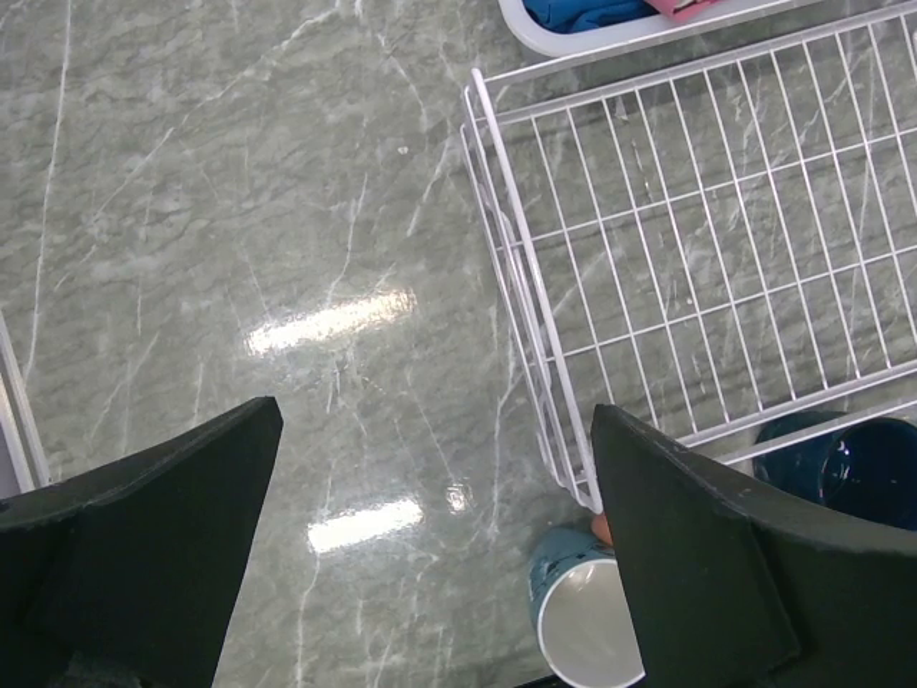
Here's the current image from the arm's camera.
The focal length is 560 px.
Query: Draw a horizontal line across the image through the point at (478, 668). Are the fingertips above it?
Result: yes
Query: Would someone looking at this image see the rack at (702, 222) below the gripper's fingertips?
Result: no
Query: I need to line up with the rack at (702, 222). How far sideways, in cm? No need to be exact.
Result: right by 20
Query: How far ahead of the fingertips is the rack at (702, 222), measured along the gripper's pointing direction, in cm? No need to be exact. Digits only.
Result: 29
